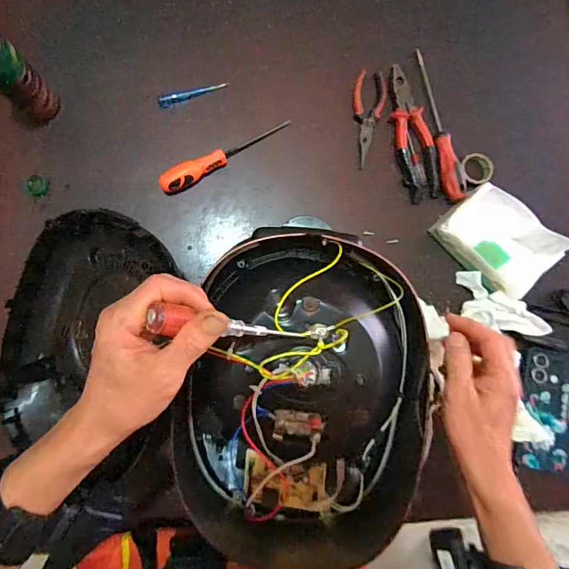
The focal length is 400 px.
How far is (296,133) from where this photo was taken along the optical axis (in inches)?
24.30

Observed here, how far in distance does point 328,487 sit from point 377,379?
184mm

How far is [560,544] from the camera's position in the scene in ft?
4.117

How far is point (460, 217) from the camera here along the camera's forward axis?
57.6cm

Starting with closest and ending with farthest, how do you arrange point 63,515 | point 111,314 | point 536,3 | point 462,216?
point 111,314 → point 63,515 → point 462,216 → point 536,3

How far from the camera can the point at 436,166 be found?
617mm

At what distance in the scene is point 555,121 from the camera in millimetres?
684

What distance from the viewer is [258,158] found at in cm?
60.5

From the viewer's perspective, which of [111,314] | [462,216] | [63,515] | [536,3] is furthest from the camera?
[536,3]

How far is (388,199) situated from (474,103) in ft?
0.969

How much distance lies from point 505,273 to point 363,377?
295 millimetres

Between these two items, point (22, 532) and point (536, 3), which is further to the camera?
point (536, 3)

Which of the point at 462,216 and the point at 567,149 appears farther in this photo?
the point at 567,149

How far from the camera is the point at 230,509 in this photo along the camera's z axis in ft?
1.726

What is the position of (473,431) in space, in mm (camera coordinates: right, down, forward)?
(169, 131, 406)

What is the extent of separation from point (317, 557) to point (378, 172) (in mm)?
525

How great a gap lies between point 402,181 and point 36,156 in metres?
0.574

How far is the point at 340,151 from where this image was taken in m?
0.626

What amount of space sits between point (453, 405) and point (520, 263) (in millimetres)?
266

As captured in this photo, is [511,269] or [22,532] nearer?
[22,532]

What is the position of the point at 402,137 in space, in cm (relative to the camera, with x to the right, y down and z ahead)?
(17.6, -22.7, 61.0)

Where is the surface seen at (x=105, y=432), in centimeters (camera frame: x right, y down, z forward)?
(-12.8, 10.3, 27.8)

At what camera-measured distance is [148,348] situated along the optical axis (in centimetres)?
28.0
